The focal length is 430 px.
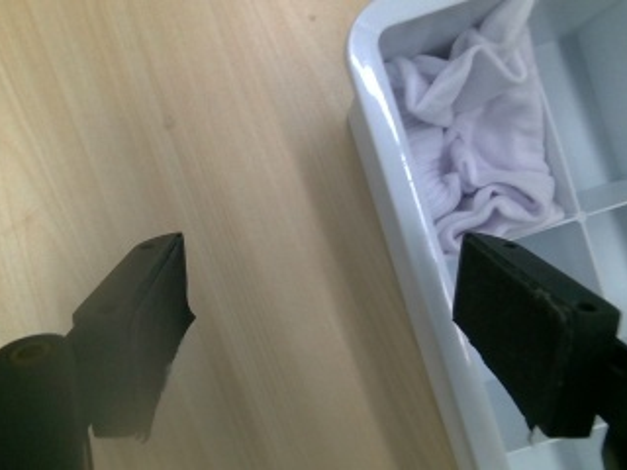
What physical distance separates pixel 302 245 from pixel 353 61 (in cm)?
10.1

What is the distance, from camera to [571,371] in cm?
7.0

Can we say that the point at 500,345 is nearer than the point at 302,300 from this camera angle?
Yes

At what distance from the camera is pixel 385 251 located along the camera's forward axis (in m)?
0.208

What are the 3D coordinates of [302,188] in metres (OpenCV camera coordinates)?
(-0.005, -0.022, 0.204)

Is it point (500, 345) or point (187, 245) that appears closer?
point (500, 345)

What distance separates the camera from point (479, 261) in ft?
0.306

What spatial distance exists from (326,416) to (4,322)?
0.536ft

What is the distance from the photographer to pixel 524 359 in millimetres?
79

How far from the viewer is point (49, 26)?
0.192 metres

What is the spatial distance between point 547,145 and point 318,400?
14.8 cm

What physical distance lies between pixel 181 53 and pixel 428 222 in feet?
0.477

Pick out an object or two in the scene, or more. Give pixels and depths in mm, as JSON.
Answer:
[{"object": "cloth", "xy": [482, 147], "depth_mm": 154}]

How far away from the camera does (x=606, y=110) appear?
206mm

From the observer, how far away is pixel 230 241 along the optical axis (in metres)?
0.202

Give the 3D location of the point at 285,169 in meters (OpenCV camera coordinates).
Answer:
(-0.014, -0.031, 0.203)

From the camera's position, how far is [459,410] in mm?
129

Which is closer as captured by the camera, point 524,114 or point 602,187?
point 524,114
